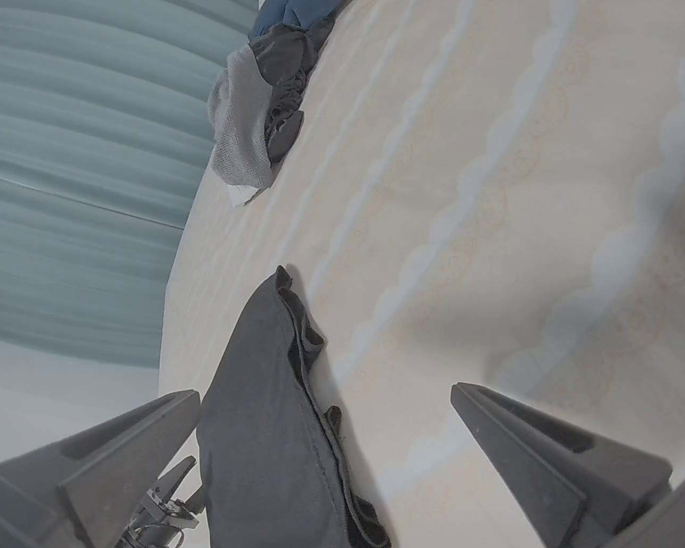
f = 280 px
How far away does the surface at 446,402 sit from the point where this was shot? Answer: I'd say 4.7 inches.
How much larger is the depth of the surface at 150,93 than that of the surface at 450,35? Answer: That's about 35.5 inches.
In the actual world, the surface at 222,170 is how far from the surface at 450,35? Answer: My estimate is 12.1 inches.
